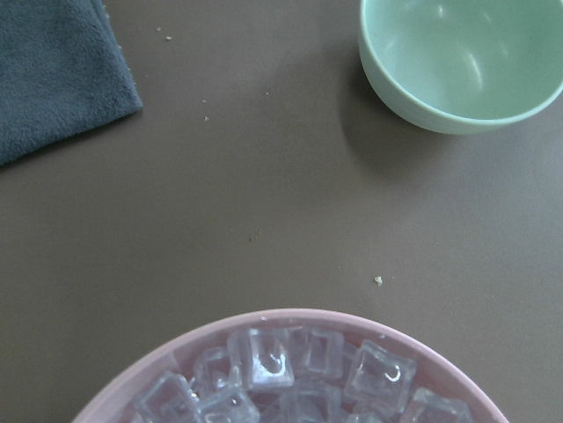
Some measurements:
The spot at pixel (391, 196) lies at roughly 28 centimeters from the camera.
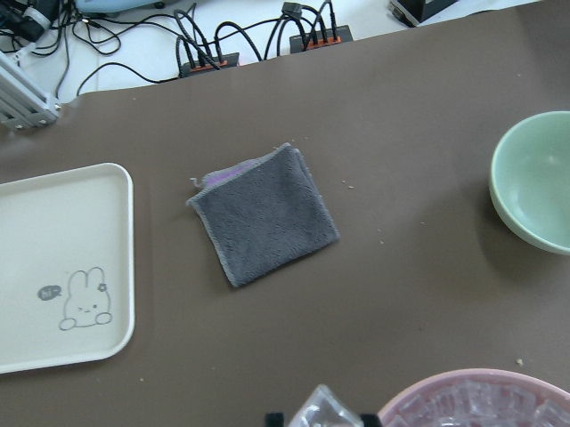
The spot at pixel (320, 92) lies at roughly 49 centimeters from the camera.
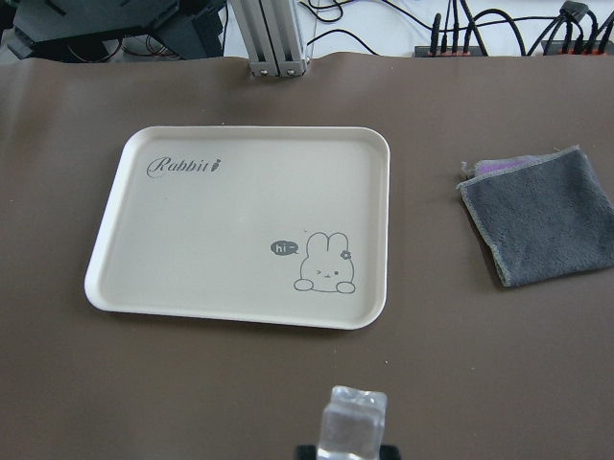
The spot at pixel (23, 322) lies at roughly 46 centimeters from the camera.
